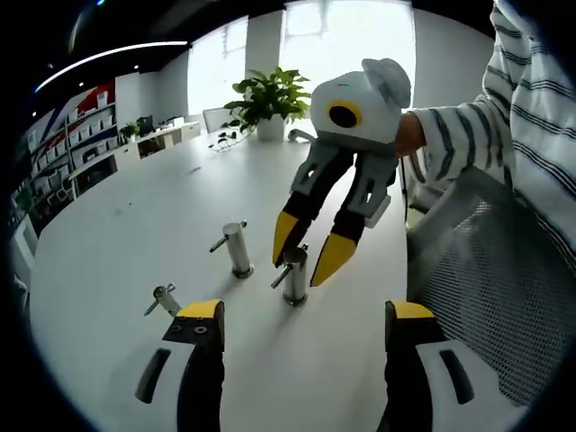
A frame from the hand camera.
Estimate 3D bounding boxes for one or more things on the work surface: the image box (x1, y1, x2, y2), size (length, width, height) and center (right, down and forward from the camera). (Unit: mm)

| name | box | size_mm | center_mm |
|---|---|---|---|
| metal cylinder with pin | [271, 244, 308, 307] | [35, 18, 66] | [1, 62, 165] |
| metal cylinder with pin | [210, 220, 254, 279] | [41, 18, 64] | [-59, 42, 196] |

